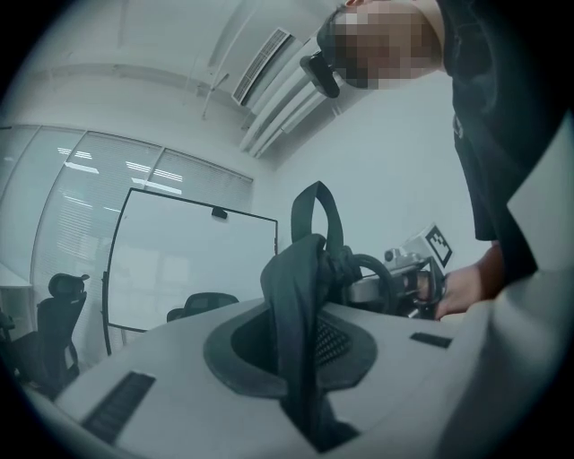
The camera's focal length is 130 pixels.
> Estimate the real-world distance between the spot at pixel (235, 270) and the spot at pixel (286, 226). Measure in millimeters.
The distance is about 755 millimeters.
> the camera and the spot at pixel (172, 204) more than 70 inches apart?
No.
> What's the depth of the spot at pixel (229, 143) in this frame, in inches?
The camera is 63.9 inches from the spot at pixel (229, 143).
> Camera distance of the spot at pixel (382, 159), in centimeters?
That's 81.1 centimeters.
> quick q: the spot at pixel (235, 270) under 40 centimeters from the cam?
No.
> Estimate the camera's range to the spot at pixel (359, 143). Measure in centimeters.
That's 98.2 centimeters.
